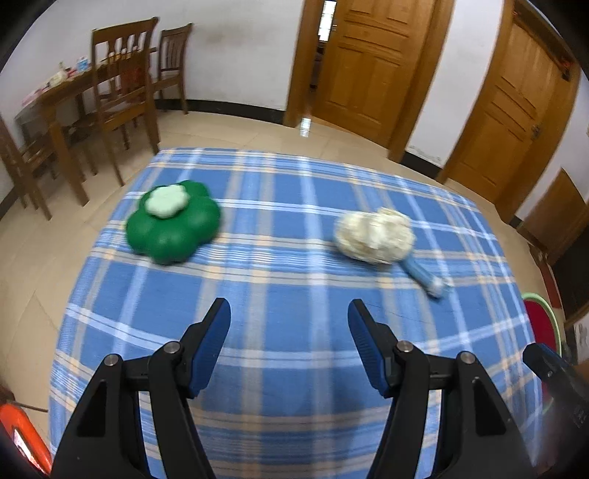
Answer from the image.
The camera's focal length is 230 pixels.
Which has the larger depth value, the spot at (182, 278) or the spot at (175, 72)?
[a] the spot at (175, 72) [b] the spot at (182, 278)
a
If you stretched a string from the spot at (175, 72) straight to the spot at (212, 165), how long would it be?
[a] 2055 mm [b] 4156 mm
a
Check whether the spot at (212, 165) lies at a greater depth than the spot at (425, 251).
[a] Yes [b] No
a
Determine whether the spot at (329, 73) is positioned at a distance of less than 3000 mm from the camera.
[a] Yes [b] No
a
Where along the depth axis is the spot at (283, 349), counting from the camera?
[a] 145 mm [b] 255 mm
a
distance from camera to the spot at (297, 172)?
[a] 278 mm [b] 408 mm [c] 190 mm
a
